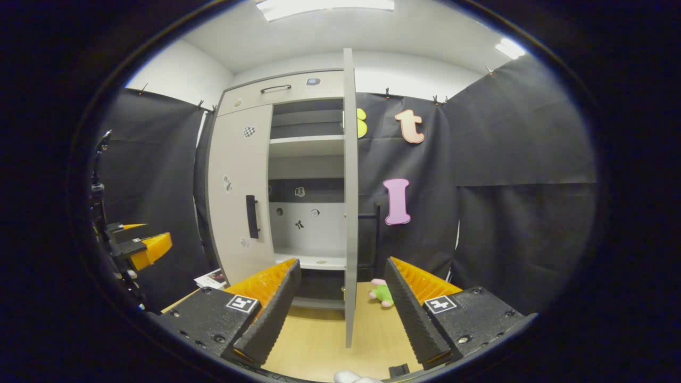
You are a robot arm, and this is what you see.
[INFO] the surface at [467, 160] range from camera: 0.87 meters
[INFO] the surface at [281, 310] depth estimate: 0.08 meters
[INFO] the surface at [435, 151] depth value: 1.03 meters
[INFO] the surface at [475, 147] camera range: 0.77 meters
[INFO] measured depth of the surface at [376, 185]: 1.04 meters
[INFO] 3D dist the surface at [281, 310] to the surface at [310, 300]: 0.69 meters
